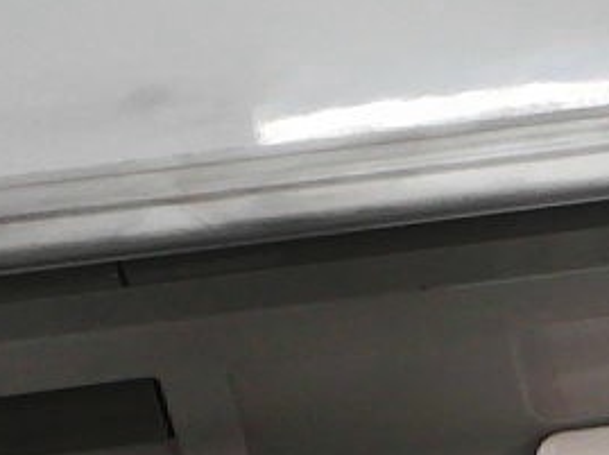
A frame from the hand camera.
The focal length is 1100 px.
[request] How far does the point at [82, 431] lie from the point of view of this shot?
A) 35 cm
B) 22 cm
[reply] A) 35 cm
[request] distance camera the point at [277, 23]
A) 26 cm
B) 12 cm
[reply] A) 26 cm
[request] How far does the point at [236, 123] lie from the point of view of this shot?
A) 14 cm
B) 50 cm
C) 26 cm
[reply] C) 26 cm
[request] Is the camera more than 10 cm away from the point at [415, 37]?
A) No
B) Yes
[reply] B) Yes
[request] Let me know the depth of the point at [322, 191].
A) 86 cm
B) 47 cm
C) 26 cm
[reply] C) 26 cm
[request] distance camera the point at [155, 173]
A) 42 cm
B) 16 cm
C) 26 cm
D) 10 cm
[reply] C) 26 cm
